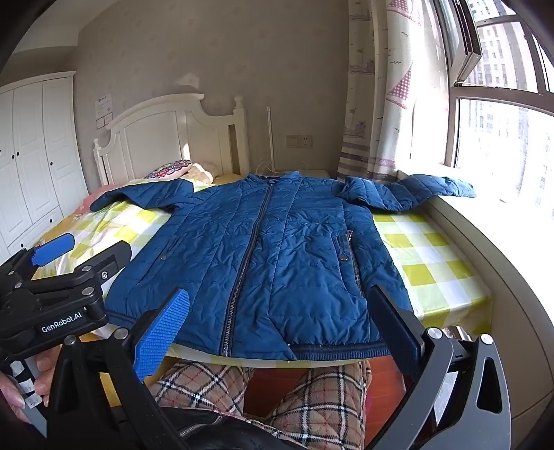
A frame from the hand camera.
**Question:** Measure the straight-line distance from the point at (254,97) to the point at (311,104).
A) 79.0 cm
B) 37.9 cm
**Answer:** B

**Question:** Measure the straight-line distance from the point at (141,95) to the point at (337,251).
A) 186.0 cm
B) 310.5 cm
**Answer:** A

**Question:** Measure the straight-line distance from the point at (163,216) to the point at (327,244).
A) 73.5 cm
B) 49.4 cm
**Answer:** B

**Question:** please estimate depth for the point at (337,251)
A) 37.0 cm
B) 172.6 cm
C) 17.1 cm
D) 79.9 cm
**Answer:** A

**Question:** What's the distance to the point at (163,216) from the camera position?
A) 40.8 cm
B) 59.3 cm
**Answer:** B

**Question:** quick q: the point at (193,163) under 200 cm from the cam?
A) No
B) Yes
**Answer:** B

